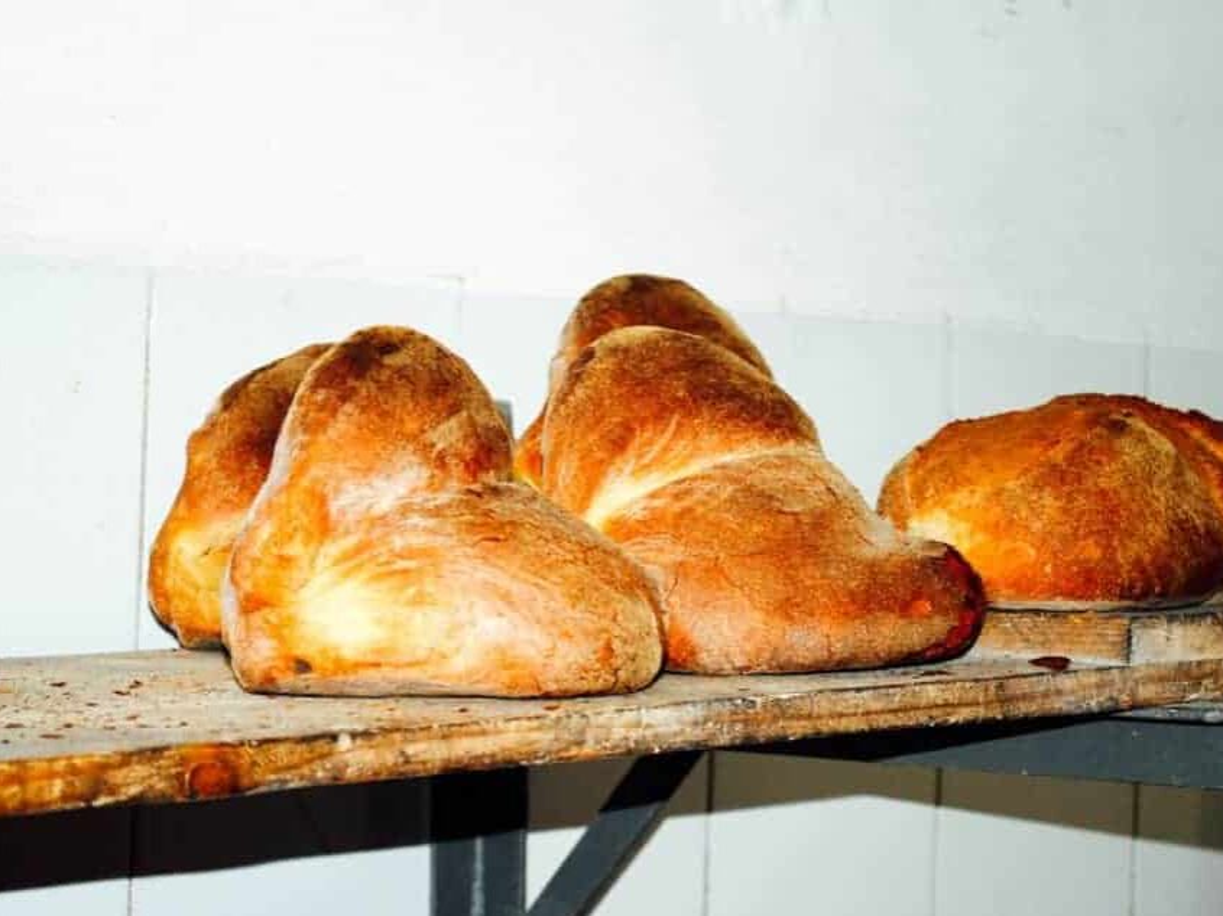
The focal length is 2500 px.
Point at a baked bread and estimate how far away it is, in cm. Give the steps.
Pixel: (743, 513)
Edges: (565, 374), (938, 656)
Size in the image = √((938 - 565)² + (656 - 374)²) = 468 px
Real size ≈ 28.0 cm
Distance = focal length × real size / size in the image = 2500 × 28.0 / 468 = 149.6 cm
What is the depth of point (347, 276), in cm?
180.6
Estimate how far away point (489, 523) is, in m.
1.371
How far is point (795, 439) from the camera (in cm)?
155.0
